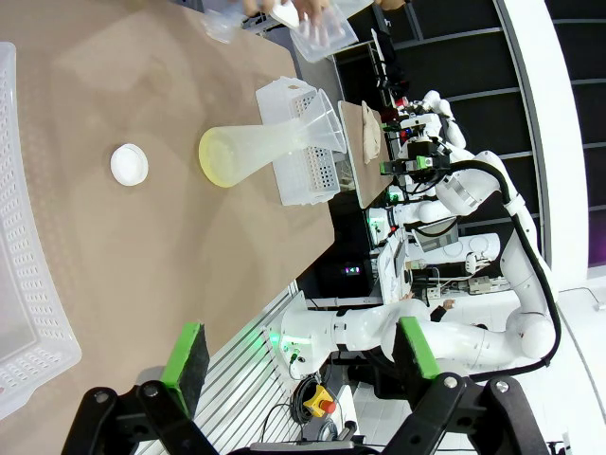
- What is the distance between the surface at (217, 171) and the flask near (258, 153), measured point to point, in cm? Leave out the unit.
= 8.8
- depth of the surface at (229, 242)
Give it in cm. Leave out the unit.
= 57.3
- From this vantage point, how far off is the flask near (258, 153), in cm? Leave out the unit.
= 52.8
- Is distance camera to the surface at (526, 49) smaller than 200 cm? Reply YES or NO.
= NO
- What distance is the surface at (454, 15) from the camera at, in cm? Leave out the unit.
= 380.1
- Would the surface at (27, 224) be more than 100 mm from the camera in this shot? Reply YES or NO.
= YES
